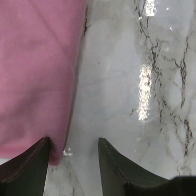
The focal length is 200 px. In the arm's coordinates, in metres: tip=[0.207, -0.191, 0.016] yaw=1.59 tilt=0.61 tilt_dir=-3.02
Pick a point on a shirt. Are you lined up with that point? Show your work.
Shirt: pixel (1, 71)
Going straight down, the gripper lands at: (74, 139)
Error right in the picture ≈ -0.042 m
Error up in the picture ≈ 0.054 m
Picture right, in the arm's axes = (cos(yaw), sin(yaw)) = (cos(1.59), sin(1.59)) = (-0.019, 1.000)
Picture up, in the arm's axes = (-sin(yaw), cos(yaw)) = (-1.000, -0.019)
Move = error right × picture right + error up × picture up = -0.042 × (-0.019, 1.000) + 0.054 × (-1.000, -0.019) = (-0.053, -0.043) m
New position = tip + move = (0.207, -0.191) + (-0.053, -0.043) = (0.154, -0.234) m
Distance to move = √((-0.053)² + (-0.043)²) = 0.068 m
Lined up (within 0.02 m)? 0.068 ≥ 0.02, so no
